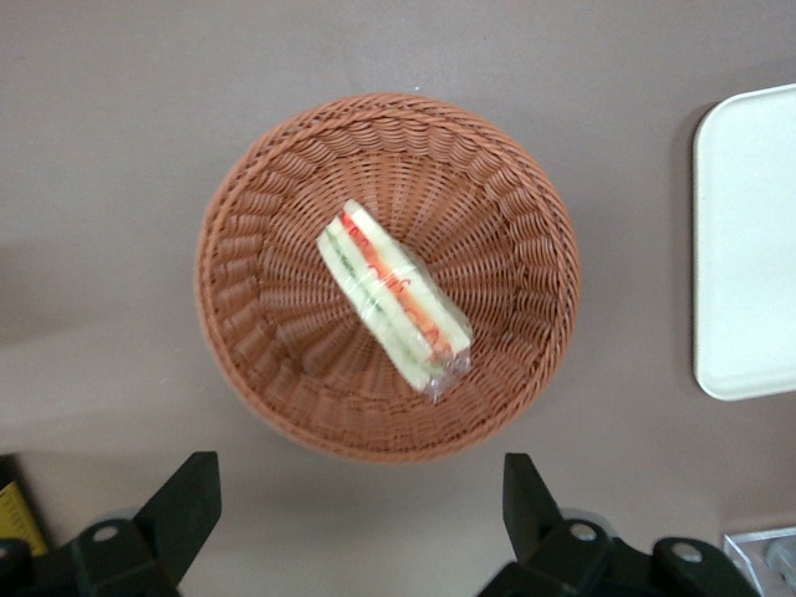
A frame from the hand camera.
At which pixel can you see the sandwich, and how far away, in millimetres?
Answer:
(x=393, y=299), 326 millimetres
